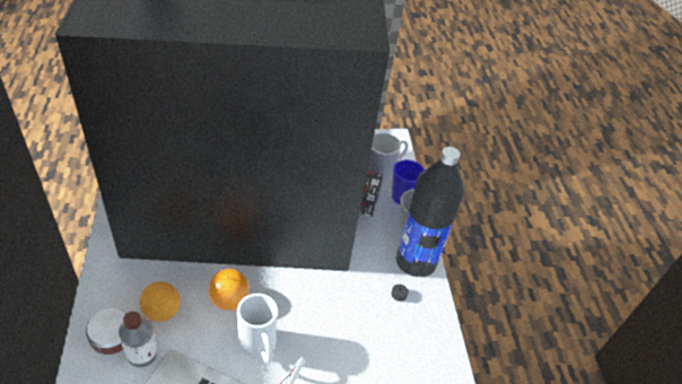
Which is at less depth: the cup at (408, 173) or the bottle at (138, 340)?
the bottle

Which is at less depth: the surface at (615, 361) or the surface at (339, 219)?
the surface at (339, 219)

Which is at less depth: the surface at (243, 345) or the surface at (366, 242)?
the surface at (243, 345)

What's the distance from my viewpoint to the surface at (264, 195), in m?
roughly 1.10 metres

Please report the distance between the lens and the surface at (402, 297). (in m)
roughly 1.22 metres

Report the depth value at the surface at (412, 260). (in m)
roughly 1.24 metres

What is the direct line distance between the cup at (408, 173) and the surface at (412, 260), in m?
roughly 0.25 metres

